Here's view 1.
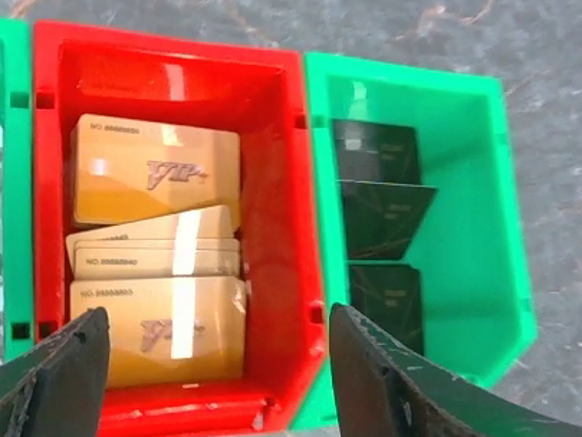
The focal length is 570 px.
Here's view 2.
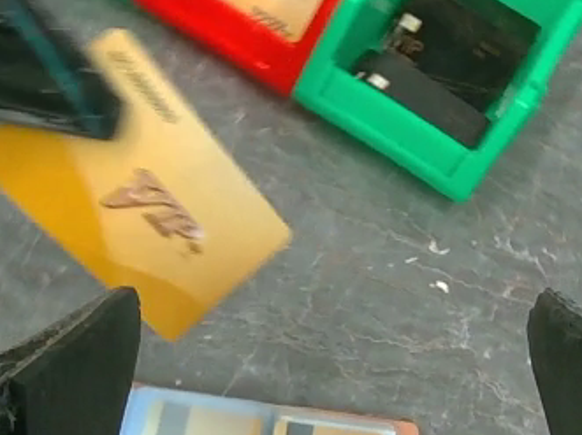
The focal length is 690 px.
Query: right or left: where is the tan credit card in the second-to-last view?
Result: left
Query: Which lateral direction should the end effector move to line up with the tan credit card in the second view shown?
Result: left
